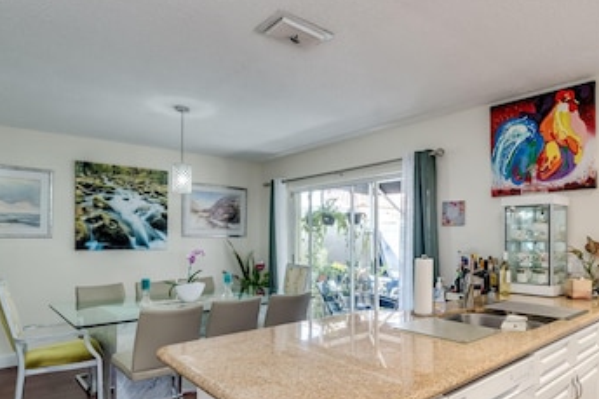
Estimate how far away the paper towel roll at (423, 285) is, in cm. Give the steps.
Edges: (424, 256), (423, 316)
True span ≈ 31.2 cm
Apparent span = √((424 − 423)² + (316 − 256)²) = 60 px
Focal length ≈ 400 px
Depth = focal length × true span ÷ apparent span = 400 × 31.2 ÷ 60 = 208.0 cm
